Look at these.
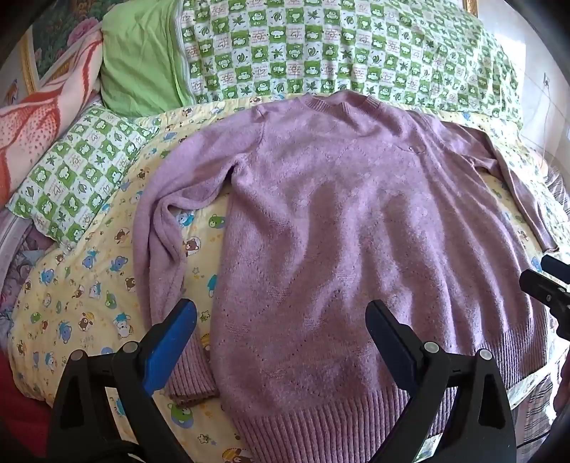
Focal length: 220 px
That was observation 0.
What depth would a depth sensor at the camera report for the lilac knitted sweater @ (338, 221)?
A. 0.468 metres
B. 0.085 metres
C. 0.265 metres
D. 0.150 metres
C
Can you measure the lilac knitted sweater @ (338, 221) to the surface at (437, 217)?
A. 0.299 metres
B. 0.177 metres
B
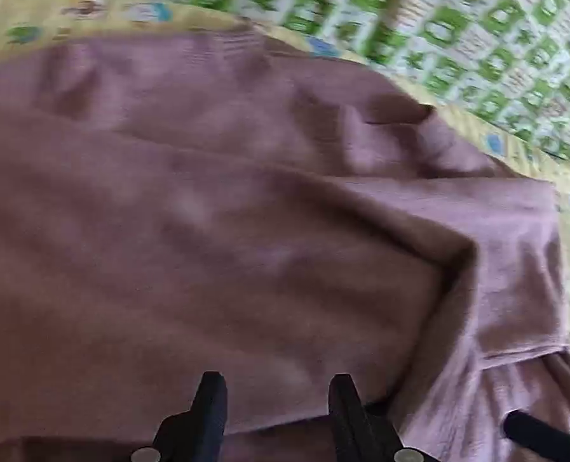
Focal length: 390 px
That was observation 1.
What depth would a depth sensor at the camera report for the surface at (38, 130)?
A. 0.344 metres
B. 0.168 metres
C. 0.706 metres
B
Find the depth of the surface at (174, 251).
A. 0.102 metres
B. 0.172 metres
B
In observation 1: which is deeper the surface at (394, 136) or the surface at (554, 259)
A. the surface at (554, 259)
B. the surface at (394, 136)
A
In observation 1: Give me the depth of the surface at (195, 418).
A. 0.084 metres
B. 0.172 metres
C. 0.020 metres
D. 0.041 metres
A
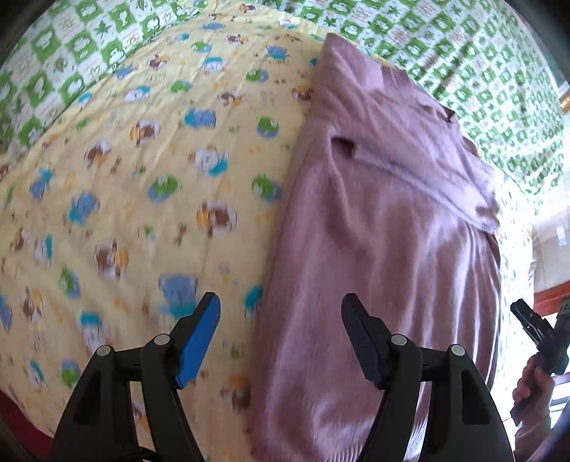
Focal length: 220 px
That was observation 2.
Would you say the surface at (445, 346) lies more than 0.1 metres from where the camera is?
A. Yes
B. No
A
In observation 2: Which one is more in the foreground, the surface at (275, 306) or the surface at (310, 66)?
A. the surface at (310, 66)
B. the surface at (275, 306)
B
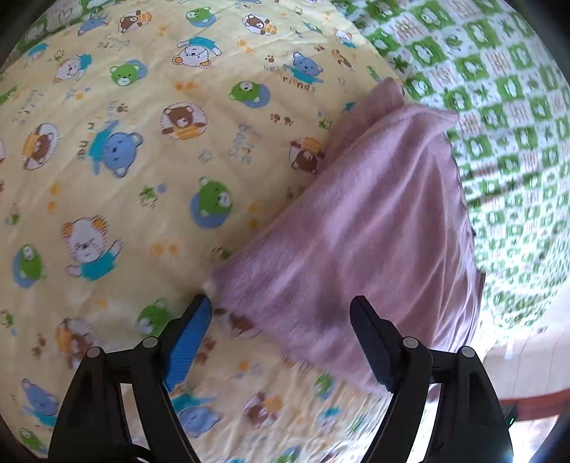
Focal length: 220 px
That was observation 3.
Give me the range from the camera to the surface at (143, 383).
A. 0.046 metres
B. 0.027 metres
A
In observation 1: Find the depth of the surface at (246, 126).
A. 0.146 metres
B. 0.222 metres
B
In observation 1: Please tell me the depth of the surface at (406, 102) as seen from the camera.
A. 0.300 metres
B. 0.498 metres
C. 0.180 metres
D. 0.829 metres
A
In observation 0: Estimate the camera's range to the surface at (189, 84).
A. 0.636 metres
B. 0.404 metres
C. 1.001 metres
B
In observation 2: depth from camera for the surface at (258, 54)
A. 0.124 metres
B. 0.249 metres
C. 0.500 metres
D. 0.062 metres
B
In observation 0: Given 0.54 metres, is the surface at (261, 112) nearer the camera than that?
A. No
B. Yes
B
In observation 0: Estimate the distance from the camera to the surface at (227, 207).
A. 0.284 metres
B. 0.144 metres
A
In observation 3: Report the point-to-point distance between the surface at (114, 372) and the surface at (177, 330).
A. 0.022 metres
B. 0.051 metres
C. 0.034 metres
C
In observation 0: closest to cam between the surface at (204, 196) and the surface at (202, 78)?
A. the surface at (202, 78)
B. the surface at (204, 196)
B
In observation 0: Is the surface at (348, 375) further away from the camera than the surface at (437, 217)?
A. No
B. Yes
A
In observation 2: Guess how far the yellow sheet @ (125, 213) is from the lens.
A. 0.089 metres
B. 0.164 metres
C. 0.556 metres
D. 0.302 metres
B
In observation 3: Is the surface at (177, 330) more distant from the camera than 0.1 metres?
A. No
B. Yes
A
